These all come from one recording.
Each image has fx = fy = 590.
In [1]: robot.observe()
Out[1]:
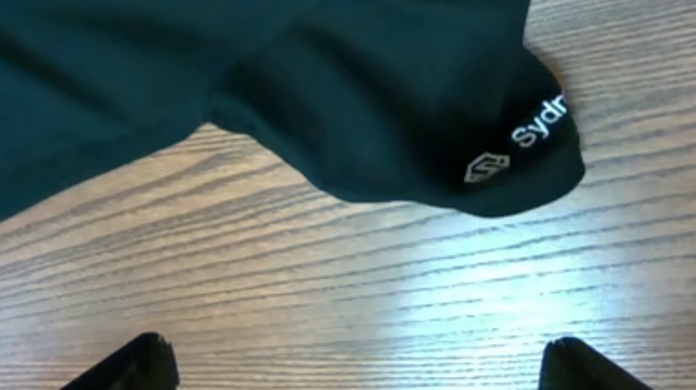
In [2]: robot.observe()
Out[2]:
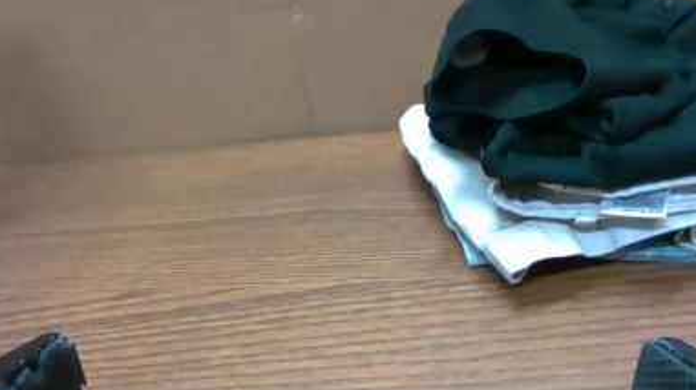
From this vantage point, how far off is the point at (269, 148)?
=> 25.0 in.
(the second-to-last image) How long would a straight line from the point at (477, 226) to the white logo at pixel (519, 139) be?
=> 2.3 in.
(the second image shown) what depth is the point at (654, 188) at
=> 13.7 in.
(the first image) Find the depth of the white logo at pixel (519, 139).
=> 9.2 in.
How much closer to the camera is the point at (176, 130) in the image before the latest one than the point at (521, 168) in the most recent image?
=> 2.0 in.
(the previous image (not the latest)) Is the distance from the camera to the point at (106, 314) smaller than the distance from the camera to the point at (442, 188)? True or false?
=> False.
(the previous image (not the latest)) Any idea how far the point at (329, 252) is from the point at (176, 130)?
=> 3.9 in.
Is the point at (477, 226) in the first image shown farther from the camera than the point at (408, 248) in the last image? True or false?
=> False.
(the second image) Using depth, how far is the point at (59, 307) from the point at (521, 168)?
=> 13.3 in.
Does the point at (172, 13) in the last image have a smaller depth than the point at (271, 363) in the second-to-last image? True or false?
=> False.
